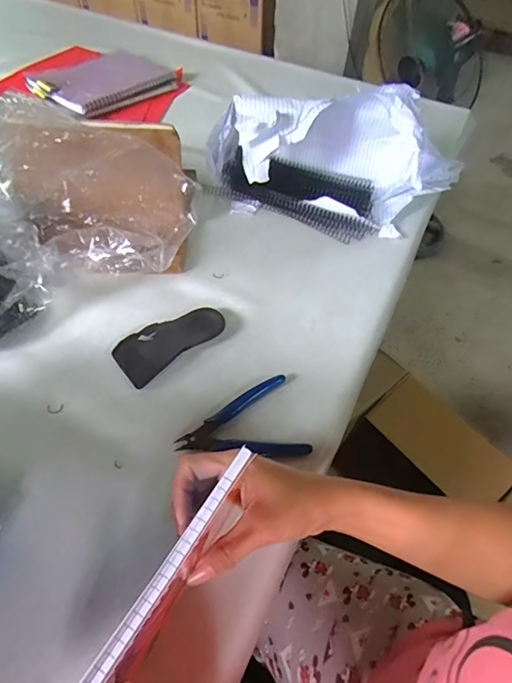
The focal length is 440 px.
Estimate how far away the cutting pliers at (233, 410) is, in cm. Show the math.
Edges: (176, 441), (312, 449)
Real size parallel to the image plane ~ 13.1 cm
Size in pixels = sqrt((312 - 176)**2 + (449 - 441)**2) = 136 px
Distance from the camera = focal length * real size / size in pixels = 440 * 13.1 / 136 = 42.4 cm
